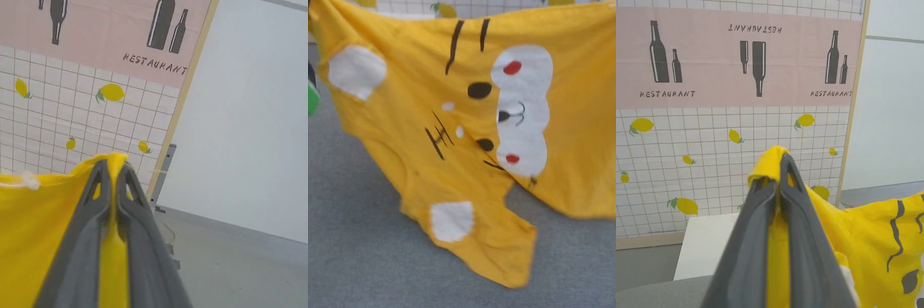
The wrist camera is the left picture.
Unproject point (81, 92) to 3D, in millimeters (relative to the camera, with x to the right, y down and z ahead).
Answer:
(-209, -179, 705)

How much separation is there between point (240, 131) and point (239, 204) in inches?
12.35

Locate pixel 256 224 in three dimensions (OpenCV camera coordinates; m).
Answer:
(0.411, 0.286, 1.122)

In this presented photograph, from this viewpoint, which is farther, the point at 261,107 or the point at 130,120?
the point at 261,107

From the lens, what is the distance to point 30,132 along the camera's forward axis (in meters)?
0.767

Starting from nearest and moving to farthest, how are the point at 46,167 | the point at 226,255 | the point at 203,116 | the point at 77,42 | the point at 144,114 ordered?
the point at 77,42, the point at 144,114, the point at 46,167, the point at 203,116, the point at 226,255

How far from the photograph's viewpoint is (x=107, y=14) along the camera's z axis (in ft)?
2.006

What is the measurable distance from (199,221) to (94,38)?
33.17 inches

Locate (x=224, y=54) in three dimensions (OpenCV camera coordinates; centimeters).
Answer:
(21.6, -31.0, 82.3)

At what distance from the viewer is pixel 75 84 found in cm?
69.4

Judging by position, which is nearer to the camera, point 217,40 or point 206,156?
point 217,40

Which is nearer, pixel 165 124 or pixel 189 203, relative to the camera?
pixel 165 124

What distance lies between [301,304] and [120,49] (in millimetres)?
1060

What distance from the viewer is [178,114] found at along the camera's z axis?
2.406 ft

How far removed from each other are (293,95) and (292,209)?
461 mm

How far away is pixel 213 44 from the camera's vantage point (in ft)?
2.653

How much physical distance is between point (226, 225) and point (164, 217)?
253 millimetres

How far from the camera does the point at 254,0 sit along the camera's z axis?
75.6 cm

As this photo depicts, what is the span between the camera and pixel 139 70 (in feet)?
2.219

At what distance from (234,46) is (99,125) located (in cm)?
48.1

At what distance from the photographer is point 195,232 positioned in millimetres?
1129

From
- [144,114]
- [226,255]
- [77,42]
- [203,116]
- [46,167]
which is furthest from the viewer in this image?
[226,255]

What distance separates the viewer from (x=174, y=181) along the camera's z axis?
3.414 feet
